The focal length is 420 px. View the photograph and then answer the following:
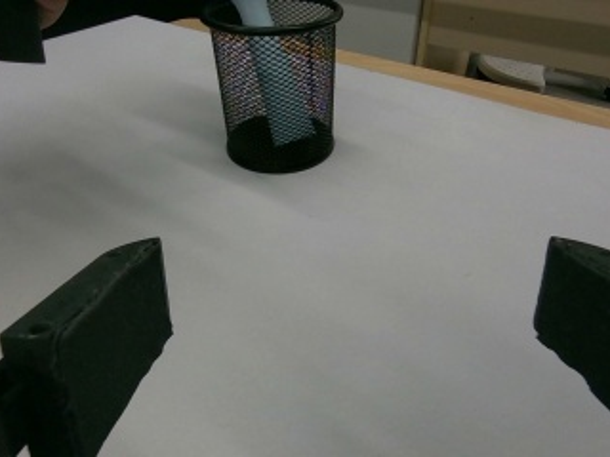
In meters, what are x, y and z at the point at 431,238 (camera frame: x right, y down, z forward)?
(0.074, 0.006, 0.239)

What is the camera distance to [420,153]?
12.25 inches

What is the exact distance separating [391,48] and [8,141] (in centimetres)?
137.6

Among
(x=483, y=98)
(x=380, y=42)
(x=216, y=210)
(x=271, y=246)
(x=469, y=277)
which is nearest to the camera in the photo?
(x=469, y=277)

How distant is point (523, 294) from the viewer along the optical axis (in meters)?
0.206

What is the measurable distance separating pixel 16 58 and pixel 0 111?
0.187 metres

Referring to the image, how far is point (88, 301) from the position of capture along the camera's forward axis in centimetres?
6.6

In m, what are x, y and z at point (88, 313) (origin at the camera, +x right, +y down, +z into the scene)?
(-0.033, 0.013, 0.064)

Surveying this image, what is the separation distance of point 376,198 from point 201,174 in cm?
12.5

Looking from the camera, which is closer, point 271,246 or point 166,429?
point 166,429

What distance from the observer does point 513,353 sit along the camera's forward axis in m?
0.181

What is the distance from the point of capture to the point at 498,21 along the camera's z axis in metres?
1.260

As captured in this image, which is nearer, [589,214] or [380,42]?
[589,214]

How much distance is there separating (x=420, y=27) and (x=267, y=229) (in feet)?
4.540

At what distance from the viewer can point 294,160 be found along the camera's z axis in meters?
0.292

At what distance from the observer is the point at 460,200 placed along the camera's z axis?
26.5 cm

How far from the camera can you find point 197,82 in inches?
16.69
